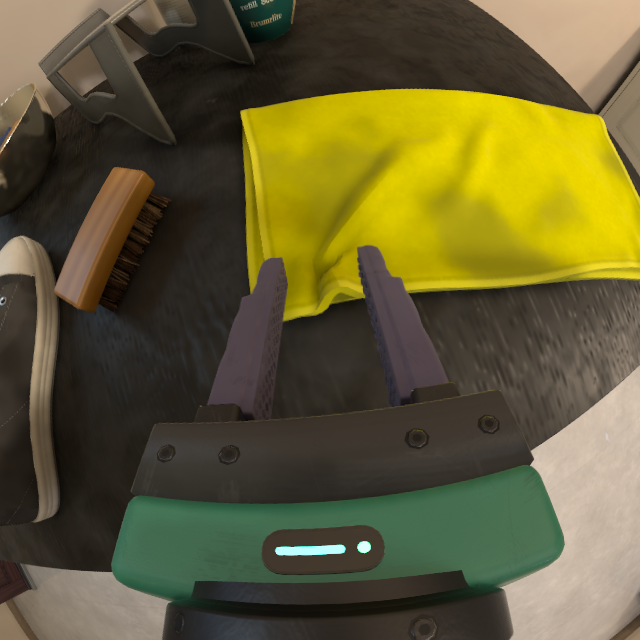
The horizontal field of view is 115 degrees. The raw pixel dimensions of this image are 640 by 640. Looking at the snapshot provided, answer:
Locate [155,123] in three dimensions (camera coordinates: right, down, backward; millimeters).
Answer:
(-146, -175, -220)

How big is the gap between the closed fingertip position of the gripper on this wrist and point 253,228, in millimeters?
79

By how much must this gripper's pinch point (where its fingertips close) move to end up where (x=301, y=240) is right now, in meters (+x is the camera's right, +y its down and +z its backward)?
(-0.013, -0.025, -0.046)

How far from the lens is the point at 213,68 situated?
267mm

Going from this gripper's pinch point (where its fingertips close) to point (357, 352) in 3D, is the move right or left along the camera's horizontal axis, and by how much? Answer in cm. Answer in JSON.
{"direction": "right", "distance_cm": 2.3}

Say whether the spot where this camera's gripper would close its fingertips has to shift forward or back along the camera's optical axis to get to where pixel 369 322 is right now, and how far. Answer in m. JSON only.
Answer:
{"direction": "forward", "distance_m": 0.039}

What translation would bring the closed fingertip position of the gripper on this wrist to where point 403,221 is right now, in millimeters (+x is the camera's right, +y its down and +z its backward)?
(57, -39, -42)

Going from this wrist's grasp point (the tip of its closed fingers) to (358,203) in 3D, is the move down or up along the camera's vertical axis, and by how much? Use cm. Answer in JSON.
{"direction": "up", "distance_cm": 4.9}

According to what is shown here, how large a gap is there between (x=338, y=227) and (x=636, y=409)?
55.22 inches

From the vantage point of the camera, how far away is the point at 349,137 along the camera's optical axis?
0.224 metres

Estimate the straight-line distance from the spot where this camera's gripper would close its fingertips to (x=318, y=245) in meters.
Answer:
0.049

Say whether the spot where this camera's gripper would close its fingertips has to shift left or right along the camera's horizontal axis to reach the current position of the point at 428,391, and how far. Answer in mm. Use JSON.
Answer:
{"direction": "right", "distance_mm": 26}

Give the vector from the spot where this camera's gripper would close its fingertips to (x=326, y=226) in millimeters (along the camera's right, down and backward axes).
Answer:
(4, -35, -46)

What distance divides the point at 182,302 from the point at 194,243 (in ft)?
0.152

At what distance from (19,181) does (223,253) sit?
28.9cm

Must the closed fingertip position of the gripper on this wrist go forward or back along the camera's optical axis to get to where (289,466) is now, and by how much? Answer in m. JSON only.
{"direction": "back", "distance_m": 0.111}

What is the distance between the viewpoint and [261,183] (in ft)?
0.716

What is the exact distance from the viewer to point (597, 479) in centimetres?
74.8

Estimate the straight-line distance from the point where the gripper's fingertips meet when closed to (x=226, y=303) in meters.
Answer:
0.084

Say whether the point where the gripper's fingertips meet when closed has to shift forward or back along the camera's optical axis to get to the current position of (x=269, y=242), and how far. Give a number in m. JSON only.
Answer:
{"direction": "forward", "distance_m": 0.045}
